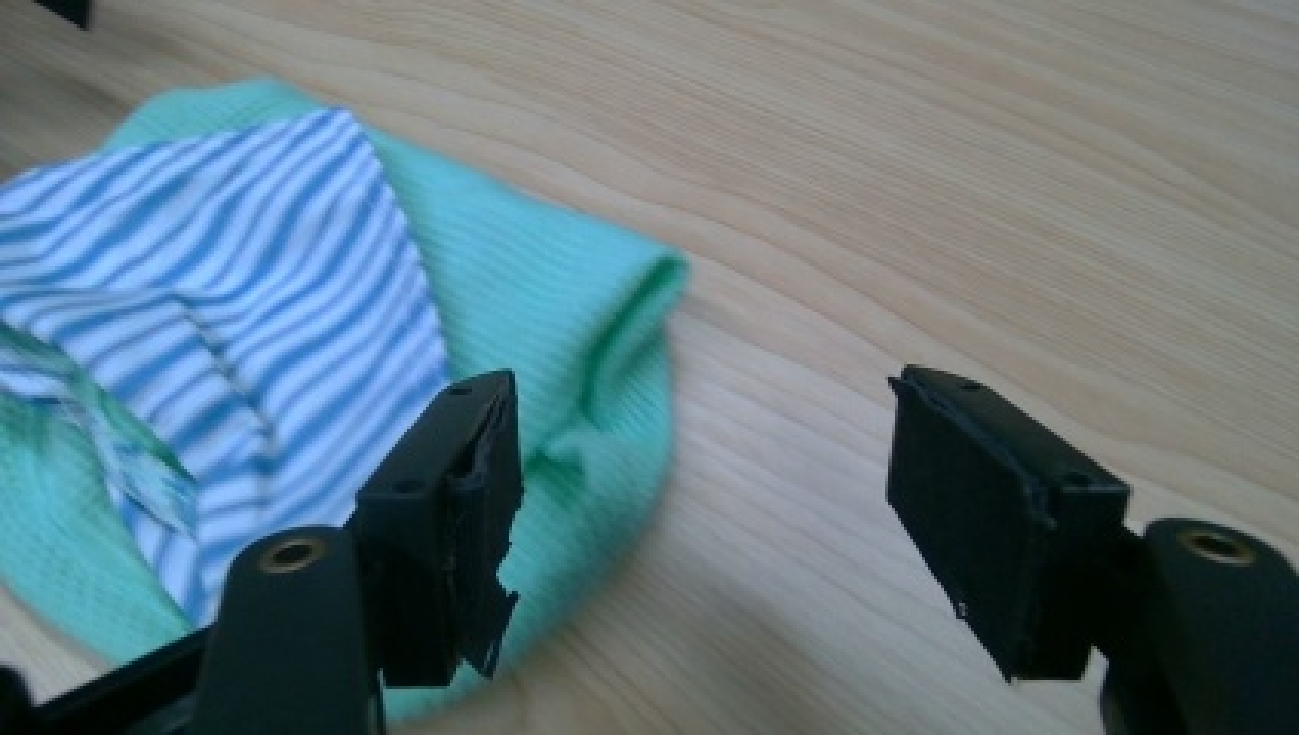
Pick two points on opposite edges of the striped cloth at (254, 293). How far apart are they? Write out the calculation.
Actual size ≈ 8.1 cm
Opposite edges: (81, 420), (390, 195)
Size in pixels = √((390 − 81)² + (420 − 195)²) = 382 px
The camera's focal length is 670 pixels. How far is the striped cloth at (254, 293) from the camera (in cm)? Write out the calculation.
Distance from the camera = focal length × actual size ÷ size in pixels = 670 × 8.1 ÷ 382 = 14.2 cm
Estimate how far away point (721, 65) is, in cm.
23.0
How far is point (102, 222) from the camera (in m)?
0.158
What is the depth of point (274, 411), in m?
0.143
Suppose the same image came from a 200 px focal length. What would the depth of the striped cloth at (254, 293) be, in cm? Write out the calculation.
Distance from the camera = focal length × actual size ÷ size in pixels = 200 × 8.1 ÷ 382 = 4.2 cm
